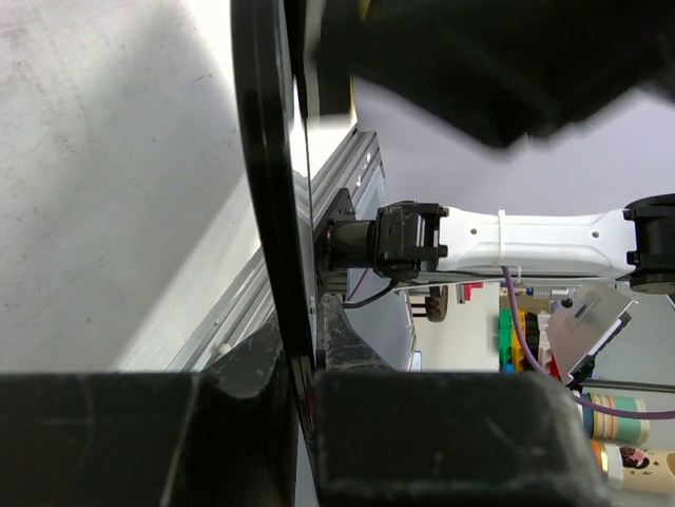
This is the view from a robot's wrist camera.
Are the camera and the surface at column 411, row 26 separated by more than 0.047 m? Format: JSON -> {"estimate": true}
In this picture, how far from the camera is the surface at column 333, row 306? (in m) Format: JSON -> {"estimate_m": 0.127}
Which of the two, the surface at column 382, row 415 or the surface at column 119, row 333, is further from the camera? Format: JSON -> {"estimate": "surface at column 119, row 333"}
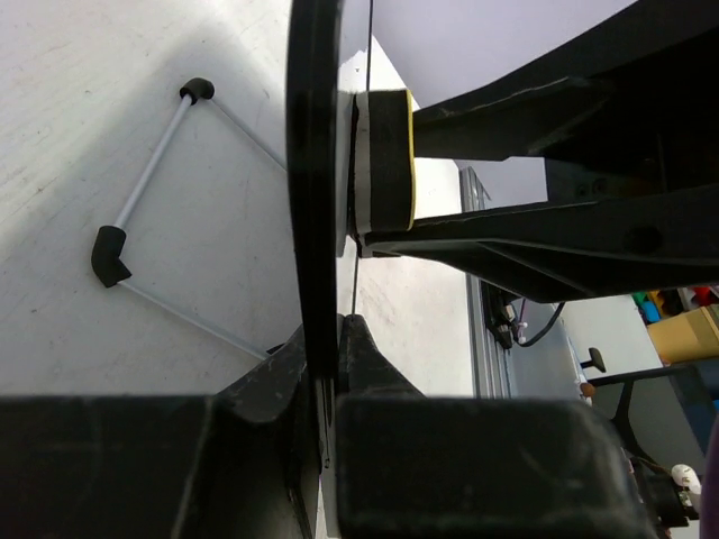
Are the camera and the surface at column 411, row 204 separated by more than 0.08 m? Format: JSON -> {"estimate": true}
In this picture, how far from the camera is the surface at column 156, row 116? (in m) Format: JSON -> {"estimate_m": 0.235}
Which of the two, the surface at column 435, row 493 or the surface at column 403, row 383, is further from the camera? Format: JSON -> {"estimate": "surface at column 403, row 383"}
